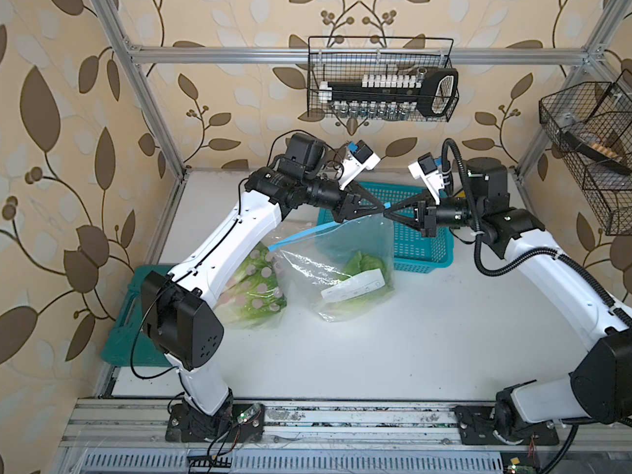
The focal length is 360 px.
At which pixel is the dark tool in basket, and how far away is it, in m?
(613, 165), 0.764 m
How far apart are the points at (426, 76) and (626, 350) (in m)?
0.627
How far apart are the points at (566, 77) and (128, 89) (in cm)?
121.0
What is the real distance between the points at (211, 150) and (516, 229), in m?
0.970
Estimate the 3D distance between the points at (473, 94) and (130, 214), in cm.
102.7
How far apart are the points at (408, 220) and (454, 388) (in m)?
0.406
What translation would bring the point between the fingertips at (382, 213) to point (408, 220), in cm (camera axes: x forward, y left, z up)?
-0.7, -4.9, -1.5
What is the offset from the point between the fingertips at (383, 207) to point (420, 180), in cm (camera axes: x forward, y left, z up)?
-5.2, -6.0, 5.0
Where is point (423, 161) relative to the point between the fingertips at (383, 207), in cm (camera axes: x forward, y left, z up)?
-6.0, -6.3, 8.4
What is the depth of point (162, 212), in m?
1.189
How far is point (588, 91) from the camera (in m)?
0.938
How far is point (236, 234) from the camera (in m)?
0.512
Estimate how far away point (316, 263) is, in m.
0.764
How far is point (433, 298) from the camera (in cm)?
94.6
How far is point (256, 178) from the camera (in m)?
0.576
